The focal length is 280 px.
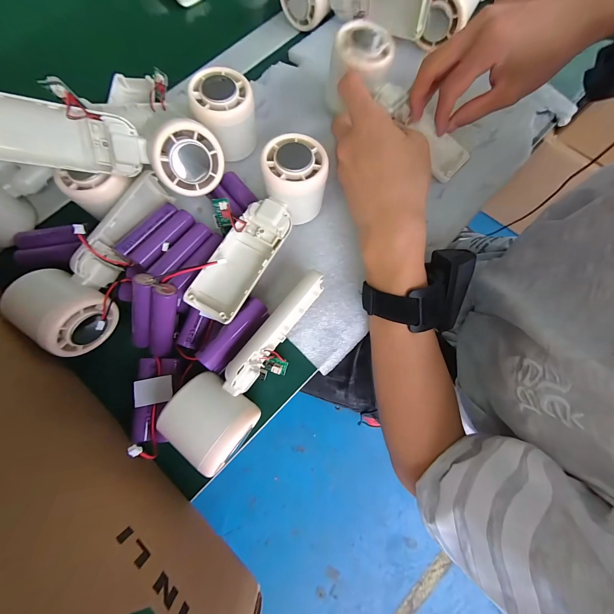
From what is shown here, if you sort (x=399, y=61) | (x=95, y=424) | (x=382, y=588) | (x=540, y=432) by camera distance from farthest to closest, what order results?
(x=382, y=588) > (x=399, y=61) > (x=95, y=424) > (x=540, y=432)

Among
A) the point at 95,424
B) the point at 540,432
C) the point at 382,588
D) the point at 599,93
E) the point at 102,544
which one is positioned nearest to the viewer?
the point at 102,544

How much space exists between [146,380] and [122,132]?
0.631 feet

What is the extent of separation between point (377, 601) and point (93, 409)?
3.368 feet

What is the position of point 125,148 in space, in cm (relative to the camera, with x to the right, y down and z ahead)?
(-14.0, -12.2, 21.4)

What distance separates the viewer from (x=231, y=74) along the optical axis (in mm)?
246

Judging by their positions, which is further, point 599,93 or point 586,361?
point 599,93

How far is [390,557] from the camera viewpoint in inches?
32.87

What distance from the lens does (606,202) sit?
0.215 meters

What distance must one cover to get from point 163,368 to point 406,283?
0.208 m

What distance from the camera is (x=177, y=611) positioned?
0.448ft

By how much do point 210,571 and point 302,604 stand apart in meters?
0.918

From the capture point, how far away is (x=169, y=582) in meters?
0.147

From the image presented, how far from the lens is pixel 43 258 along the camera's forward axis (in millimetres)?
256

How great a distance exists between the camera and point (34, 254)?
0.256 m

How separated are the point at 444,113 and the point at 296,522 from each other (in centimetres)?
105.3

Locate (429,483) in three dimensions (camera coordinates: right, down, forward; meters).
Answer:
(0.096, 0.138, 0.217)

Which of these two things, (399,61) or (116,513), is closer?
(116,513)

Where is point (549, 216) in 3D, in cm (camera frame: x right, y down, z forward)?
(26.7, -10.0, 30.7)

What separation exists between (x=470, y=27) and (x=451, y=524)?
1.233 feet

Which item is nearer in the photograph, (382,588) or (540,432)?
(540,432)

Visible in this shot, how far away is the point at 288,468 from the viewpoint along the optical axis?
0.915 m

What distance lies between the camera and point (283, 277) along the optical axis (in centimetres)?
26.0
